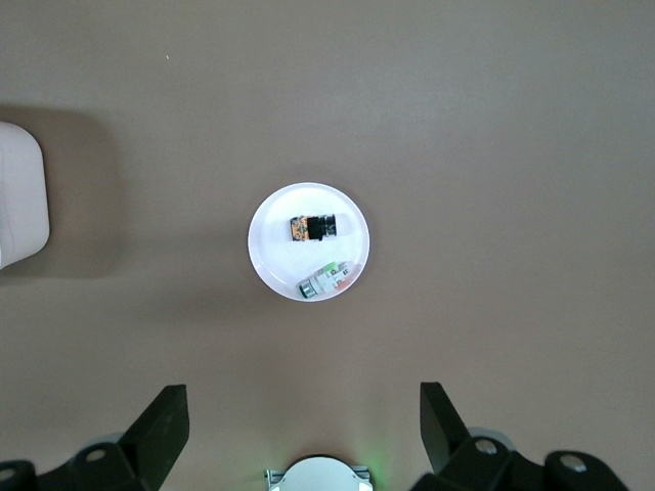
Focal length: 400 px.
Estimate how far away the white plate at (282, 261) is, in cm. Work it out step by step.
Actual size ~ 18.5 cm
Edges: (248, 242), (368, 242)
Apparent size = 368 - 248 = 120 px
Distance from the camera = focal length * actual size / apparent size = 400 * 18.5 / 120 = 61.7 cm
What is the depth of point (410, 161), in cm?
59.5
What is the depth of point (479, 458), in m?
0.099
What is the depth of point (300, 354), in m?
0.664
